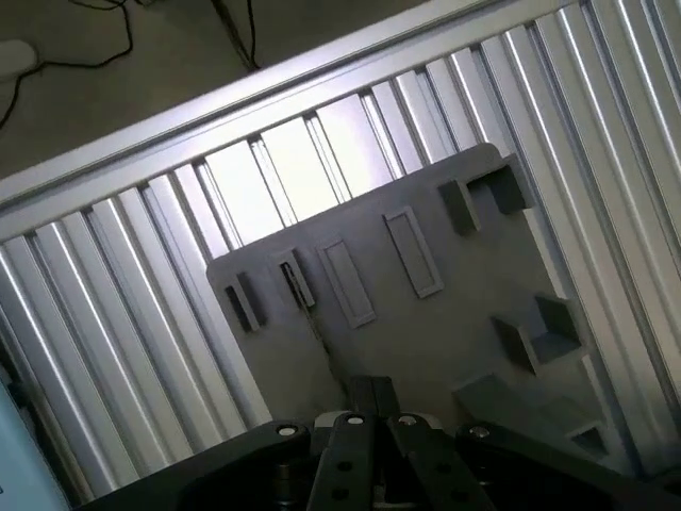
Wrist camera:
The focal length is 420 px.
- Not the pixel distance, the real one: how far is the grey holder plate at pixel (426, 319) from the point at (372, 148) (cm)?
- I'd say 11.8 centimetres.
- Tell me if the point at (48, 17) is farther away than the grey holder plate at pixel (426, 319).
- Yes
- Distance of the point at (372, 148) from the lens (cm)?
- The camera is 27.8 centimetres from the point at (372, 148).
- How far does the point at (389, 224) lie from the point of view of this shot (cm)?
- 26.5 centimetres from the camera.
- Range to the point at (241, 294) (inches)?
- It's about 9.8 inches away.
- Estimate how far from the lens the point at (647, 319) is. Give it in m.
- The depth is 0.290 metres.
